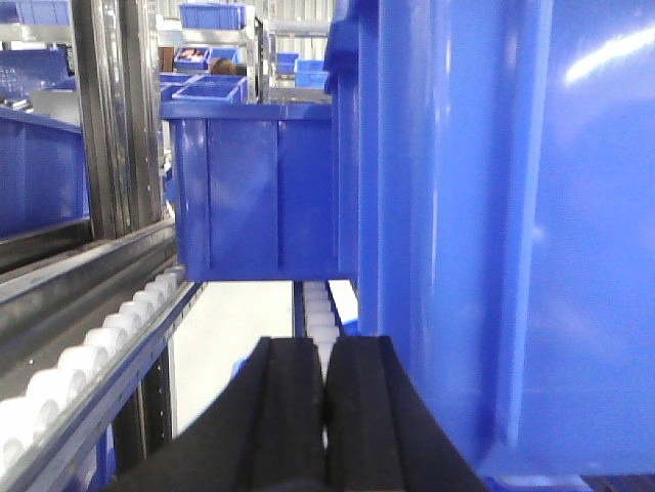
> I'd like the distance from the camera to the point at (401, 119).
6.9 inches
> What's the straight distance from the point at (453, 321) over to the point at (401, 119)?
2.8 inches
> In three-dimensional space, how far apart are the point at (555, 375) and the point at (472, 463)?
1.6 inches
> Guess how far the point at (472, 463) is from the lens.
7.0 inches
